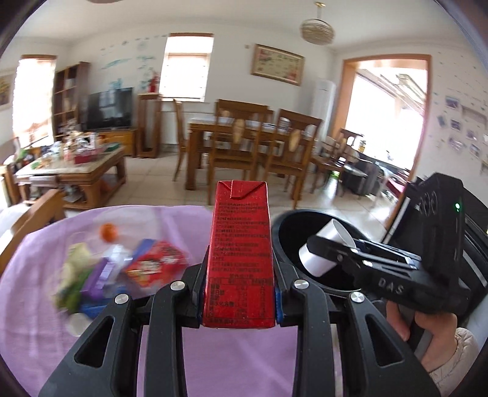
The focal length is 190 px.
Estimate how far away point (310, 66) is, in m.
2.729
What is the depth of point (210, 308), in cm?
7.1
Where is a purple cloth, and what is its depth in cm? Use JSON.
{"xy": [213, 351], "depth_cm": 16.4}
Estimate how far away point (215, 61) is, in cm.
257.0
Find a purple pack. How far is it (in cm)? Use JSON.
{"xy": [101, 272], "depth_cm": 19.4}
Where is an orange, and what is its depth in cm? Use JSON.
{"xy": [109, 231], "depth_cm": 27.6}
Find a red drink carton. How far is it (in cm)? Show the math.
Pixel: (239, 253)
Endpoints: (208, 254), (272, 254)
Size in pixels = 272 - 208 = 64 px
Physical size: about 3.1 cm
Depth = focal length * physical size / size in pixels = 190 * 3.1 / 64 = 9.2 cm
